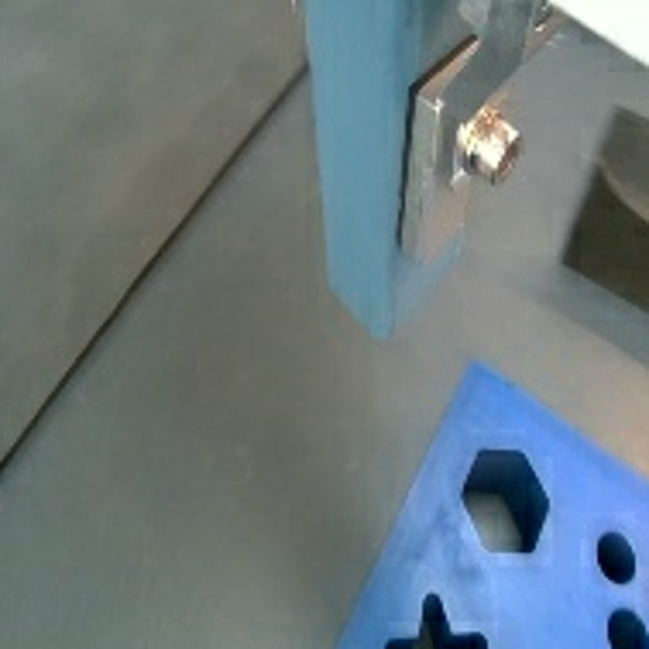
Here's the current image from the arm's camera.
What's the depth of the floor seen at (238, 458) in this frame? I need it in millimeters. Answer in a sentence.
The camera is separated from the floor seen at (238, 458) by 334 mm.
Is the point at (12, 461) more distant from the camera than 200 mm? Yes or no?
Yes.
how much deeper in the frame is the point at (434, 331) than the point at (303, 547)
I need it in millimeters. Answer in a sentence.
Compared with the point at (303, 547), the point at (434, 331) is farther from the lens by 55 mm.
Which is further off, the point at (242, 310) or the point at (403, 468)? Answer in a sentence.
Of the point at (242, 310) and the point at (403, 468), the more distant from the viewpoint is the point at (242, 310).
What's the distance between the floor seen at (238, 458) and the point at (434, 331)? I need it in millimeters. Answer in a sentence.
A string stretched from the floor seen at (238, 458) to the point at (434, 331) would measure 143 mm.
How far does the camera sit from the point at (66, 468)? I need it in millimeters. Answer in a sentence.
Seen from the camera, the point at (66, 468) lies at a depth of 335 mm.
depth of the point at (533, 386)
I need it in millimeters. Answer in a sentence.
From where the picture was taken, the point at (533, 386) is about 345 mm away.
What's the as-the-crow-flies distance from the point at (66, 468) to the point at (533, 386)? I need it in millimeters. Answer in a sentence.
In the real scene, the point at (66, 468) and the point at (533, 386) are separated by 295 mm, point to point.
